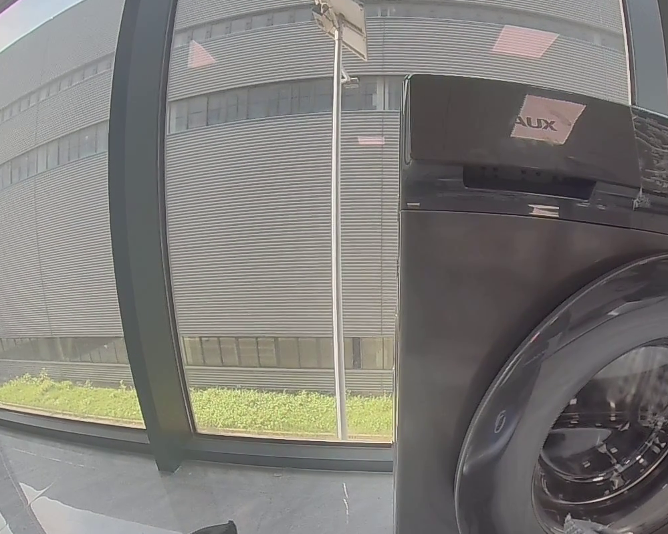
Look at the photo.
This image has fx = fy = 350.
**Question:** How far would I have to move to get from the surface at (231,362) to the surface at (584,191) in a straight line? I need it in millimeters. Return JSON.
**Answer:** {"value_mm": 1033}

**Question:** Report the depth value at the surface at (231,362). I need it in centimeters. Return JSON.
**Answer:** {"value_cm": 106.0}

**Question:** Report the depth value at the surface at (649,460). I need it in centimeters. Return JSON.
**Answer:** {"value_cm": 33.7}

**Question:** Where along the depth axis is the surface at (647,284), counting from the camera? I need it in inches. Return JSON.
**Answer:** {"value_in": 10.2}

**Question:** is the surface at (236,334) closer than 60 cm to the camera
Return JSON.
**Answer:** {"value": false}

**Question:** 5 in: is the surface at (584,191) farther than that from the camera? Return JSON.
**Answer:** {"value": true}

